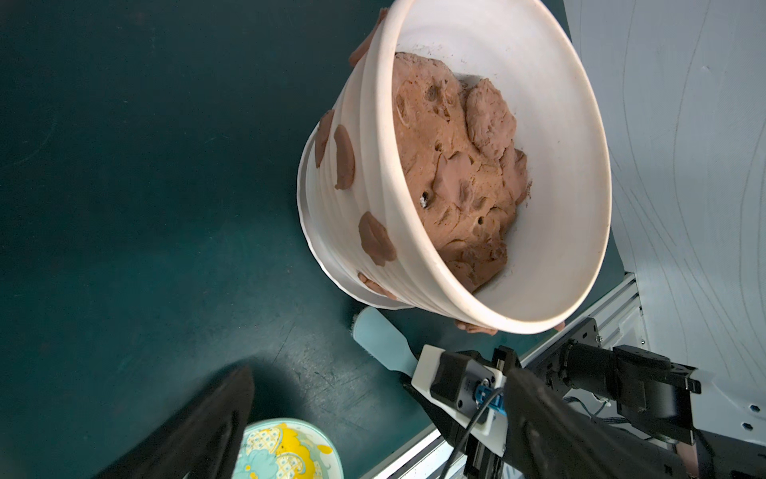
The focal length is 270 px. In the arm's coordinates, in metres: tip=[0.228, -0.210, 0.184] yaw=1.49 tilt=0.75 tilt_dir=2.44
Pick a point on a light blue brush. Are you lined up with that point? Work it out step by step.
Light blue brush: at (376, 335)
Going straight down, the gripper lands at: (288, 312)
Offset right in the picture: about 0.085 m
Offset up in the picture: about -0.025 m
Picture right, in the arm's axes = (cos(yaw), sin(yaw)) = (cos(1.49), sin(1.49)) = (0.081, 0.997)
Picture up, in the arm's axes = (-sin(yaw), cos(yaw)) = (-0.997, 0.081)
Move = offset right * picture right + offset up * picture up = 0.085 * (0.081, 0.997) + (-0.025) * (-0.997, 0.081) = (0.032, 0.083) m
Target = tip + move = (0.228, -0.210) + (0.032, 0.083) = (0.260, -0.127) m
Distance to move = sqrt(0.032^2 + 0.083^2) = 0.089 m
Lined up (within 0.02 m)? 0.089 >= 0.02, so no
